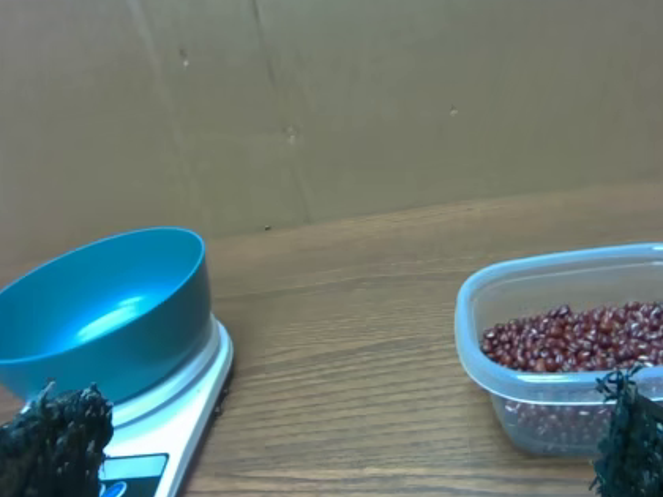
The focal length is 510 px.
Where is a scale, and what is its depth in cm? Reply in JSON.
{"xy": [164, 420], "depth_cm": 34.2}
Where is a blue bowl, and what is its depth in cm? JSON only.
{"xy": [125, 333], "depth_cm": 30.9}
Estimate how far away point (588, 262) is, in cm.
32.9
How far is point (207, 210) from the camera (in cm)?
66.3
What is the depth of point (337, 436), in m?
0.330
